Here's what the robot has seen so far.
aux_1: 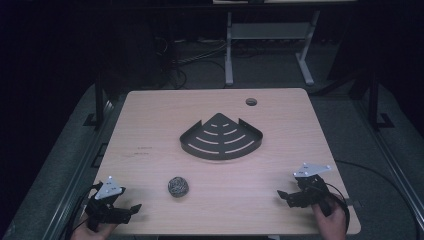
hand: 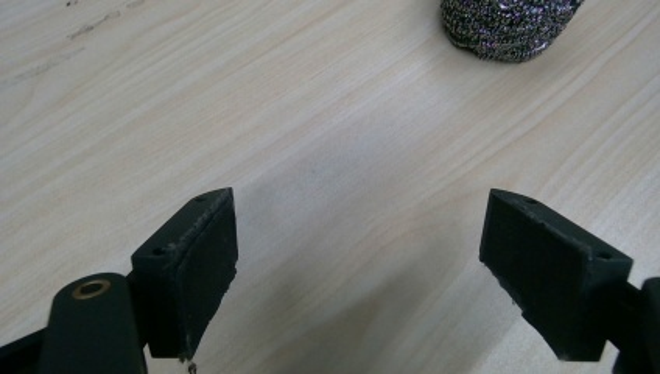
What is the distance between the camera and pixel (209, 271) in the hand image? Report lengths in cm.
7.9 cm
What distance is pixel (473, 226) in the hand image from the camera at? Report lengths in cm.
13.2 cm
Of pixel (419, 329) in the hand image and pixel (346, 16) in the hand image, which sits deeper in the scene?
pixel (346, 16) in the hand image
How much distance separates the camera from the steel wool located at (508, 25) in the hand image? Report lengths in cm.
13.8 cm
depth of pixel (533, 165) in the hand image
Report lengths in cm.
14.0 cm
